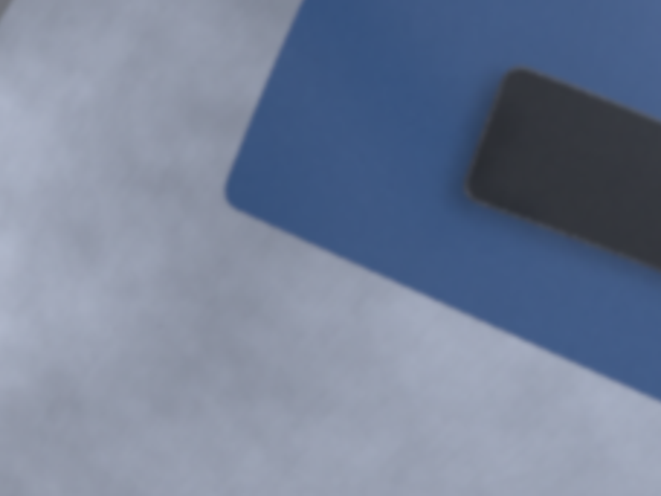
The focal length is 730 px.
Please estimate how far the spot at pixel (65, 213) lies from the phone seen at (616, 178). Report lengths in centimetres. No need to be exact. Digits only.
31
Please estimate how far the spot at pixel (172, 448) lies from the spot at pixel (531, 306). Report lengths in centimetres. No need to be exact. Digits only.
23
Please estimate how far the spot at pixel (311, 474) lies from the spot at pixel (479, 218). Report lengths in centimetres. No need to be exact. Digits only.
18
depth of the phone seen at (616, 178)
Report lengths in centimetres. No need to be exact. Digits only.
35
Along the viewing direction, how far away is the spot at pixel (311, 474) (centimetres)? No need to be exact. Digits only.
42
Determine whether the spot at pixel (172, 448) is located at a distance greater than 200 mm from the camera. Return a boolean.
True
